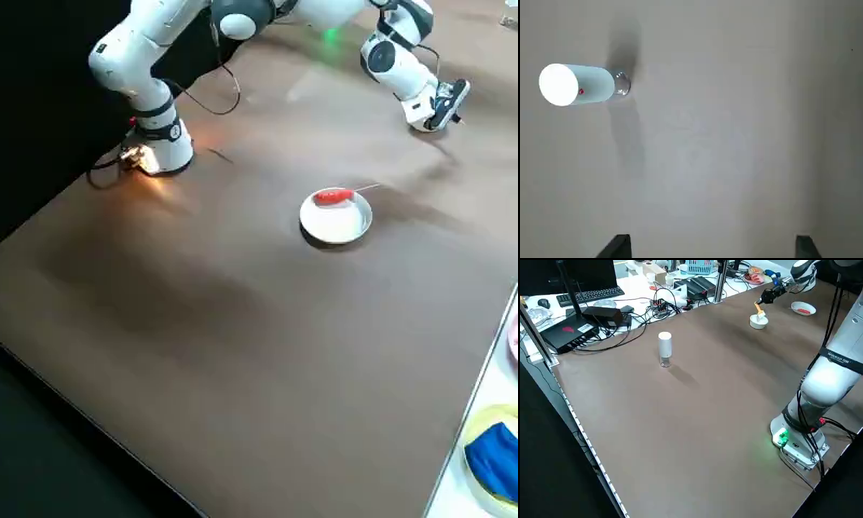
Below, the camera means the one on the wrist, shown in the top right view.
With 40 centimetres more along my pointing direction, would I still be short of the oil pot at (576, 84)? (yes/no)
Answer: No
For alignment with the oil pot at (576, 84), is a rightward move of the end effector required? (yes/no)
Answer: No
